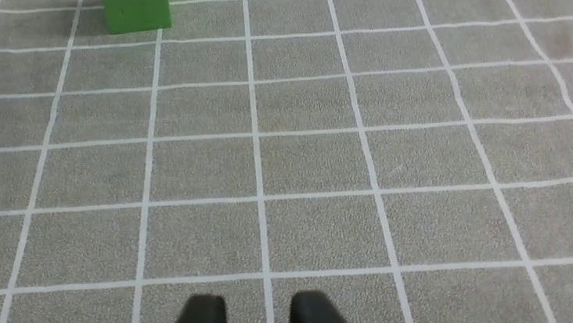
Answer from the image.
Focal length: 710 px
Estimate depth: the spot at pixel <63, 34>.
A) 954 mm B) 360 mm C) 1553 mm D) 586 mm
B
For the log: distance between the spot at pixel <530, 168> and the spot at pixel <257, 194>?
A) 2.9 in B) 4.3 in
B
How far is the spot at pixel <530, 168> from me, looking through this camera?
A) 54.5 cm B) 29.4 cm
B
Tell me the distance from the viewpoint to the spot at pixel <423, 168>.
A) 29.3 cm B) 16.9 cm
A
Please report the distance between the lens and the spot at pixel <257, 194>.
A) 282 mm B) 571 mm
A
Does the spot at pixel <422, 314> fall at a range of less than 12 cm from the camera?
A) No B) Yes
A
